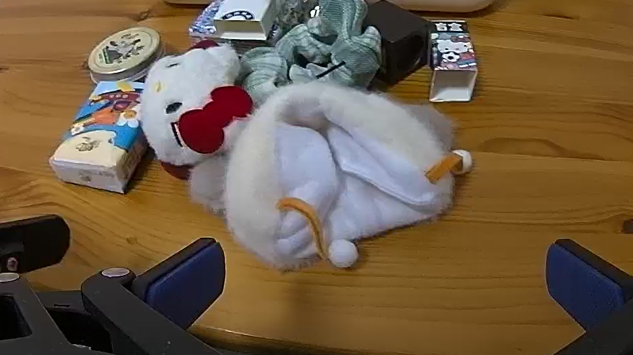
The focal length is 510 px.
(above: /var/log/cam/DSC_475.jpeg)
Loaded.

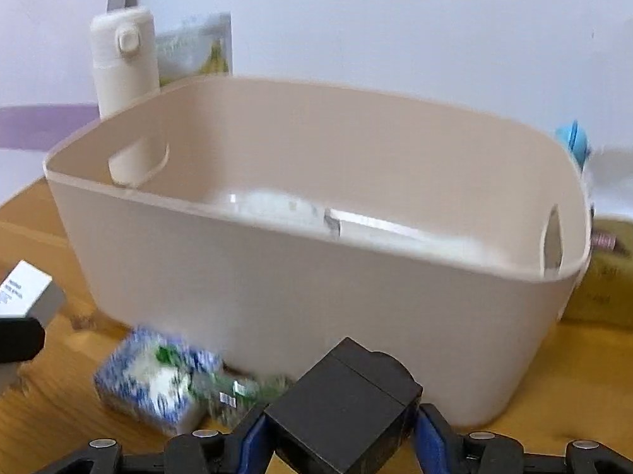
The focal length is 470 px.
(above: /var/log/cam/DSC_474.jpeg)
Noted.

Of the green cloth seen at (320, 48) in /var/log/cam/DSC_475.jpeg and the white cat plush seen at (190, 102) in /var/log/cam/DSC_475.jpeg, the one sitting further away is the green cloth.
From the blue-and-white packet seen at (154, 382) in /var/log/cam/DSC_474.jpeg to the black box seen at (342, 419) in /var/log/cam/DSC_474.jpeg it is 14.7 cm.
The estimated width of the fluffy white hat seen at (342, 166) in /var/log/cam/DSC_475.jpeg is 9.1 cm.
